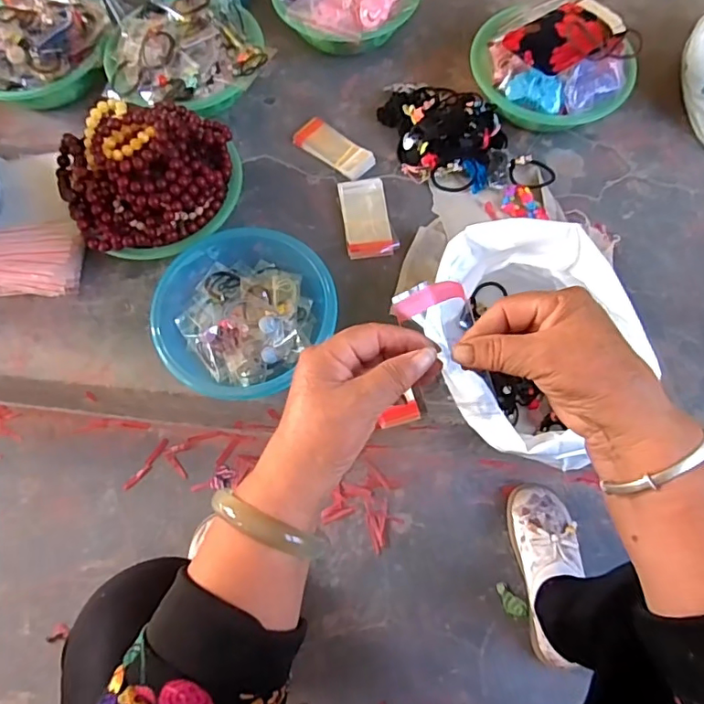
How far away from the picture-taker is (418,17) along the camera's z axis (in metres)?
0.944

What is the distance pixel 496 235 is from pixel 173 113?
1.489ft

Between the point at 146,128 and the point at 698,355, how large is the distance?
2.551 feet

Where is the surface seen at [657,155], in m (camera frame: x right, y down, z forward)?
(0.474, -0.304, 0.814)

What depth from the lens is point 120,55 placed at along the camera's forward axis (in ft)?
2.626

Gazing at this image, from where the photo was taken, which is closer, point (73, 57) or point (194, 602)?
point (194, 602)

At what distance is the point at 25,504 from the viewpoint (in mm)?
833

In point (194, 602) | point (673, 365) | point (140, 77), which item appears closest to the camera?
point (194, 602)

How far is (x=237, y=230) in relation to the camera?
72.2 centimetres

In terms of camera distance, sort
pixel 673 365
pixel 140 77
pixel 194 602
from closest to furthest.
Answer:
pixel 194 602 < pixel 673 365 < pixel 140 77

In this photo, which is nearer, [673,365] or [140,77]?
[673,365]

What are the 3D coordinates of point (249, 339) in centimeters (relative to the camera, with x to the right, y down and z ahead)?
(-12.9, -1.5, 65.9)

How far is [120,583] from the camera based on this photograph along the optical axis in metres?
0.366

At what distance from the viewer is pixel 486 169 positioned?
0.772 meters

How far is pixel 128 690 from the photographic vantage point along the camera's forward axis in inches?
10.71

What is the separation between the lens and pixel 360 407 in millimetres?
296

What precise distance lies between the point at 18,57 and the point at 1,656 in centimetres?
87.1

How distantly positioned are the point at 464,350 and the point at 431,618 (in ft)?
1.934

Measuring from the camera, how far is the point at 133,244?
2.193 ft

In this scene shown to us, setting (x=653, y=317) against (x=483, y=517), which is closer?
(x=653, y=317)

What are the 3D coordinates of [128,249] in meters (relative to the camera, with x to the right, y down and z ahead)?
(-0.298, -0.137, 0.701)

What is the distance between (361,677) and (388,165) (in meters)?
0.748

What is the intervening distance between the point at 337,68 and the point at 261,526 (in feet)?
2.736
